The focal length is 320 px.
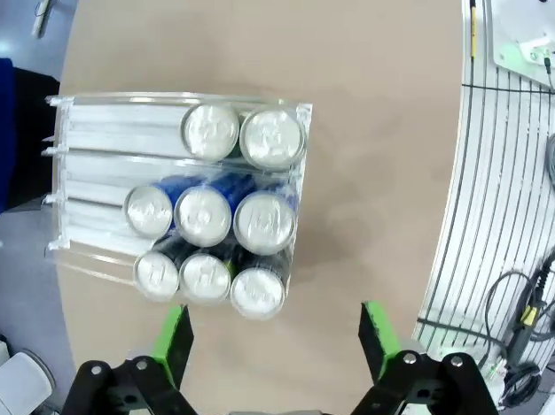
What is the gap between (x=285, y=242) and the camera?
267 millimetres

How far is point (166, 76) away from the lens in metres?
0.384

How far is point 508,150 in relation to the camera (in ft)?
1.588

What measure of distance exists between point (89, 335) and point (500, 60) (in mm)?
910

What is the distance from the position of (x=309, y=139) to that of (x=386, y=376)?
33.0 centimetres

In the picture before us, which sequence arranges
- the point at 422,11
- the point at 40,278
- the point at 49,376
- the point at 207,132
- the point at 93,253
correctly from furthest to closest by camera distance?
the point at 49,376
the point at 40,278
the point at 93,253
the point at 422,11
the point at 207,132

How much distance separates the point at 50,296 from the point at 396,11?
2042 millimetres

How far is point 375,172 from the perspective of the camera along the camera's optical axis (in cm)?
38.6

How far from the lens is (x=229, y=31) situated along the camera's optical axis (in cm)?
36.6

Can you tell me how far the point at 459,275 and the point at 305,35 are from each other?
500 millimetres

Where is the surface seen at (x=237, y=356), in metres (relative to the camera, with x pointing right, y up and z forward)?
(-0.062, -0.229, 0.452)

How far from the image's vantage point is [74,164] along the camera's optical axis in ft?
1.357

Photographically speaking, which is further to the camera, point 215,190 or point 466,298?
point 466,298

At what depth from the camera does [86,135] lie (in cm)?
40.3

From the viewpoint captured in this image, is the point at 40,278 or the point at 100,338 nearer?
the point at 100,338

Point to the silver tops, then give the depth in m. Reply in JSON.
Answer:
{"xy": [204, 212], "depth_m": 0.267}

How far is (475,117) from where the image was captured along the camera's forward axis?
480 mm

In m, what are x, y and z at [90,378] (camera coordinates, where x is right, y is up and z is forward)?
(-0.063, -0.057, 0.083)
